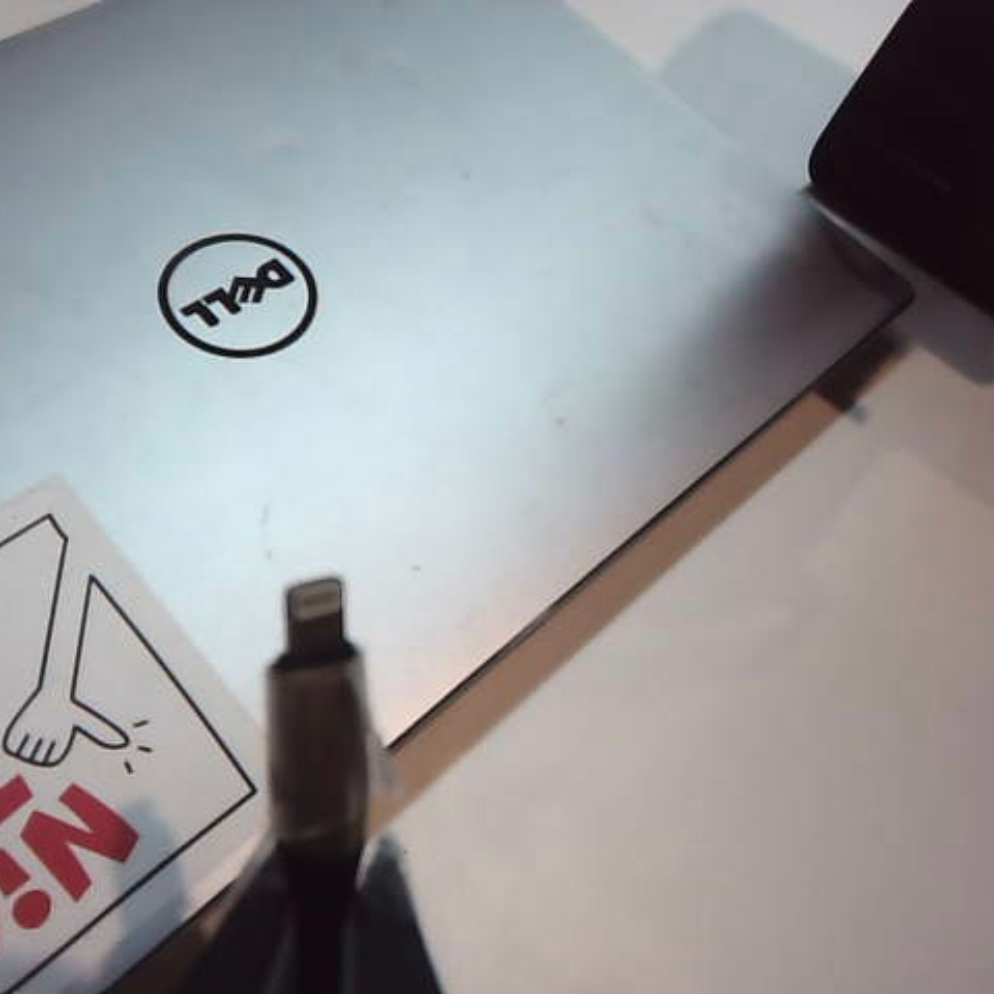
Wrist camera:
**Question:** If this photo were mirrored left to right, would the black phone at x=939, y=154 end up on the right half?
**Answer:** No.

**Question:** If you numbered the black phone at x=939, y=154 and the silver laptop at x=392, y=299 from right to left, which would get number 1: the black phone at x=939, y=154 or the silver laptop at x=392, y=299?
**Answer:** The black phone.

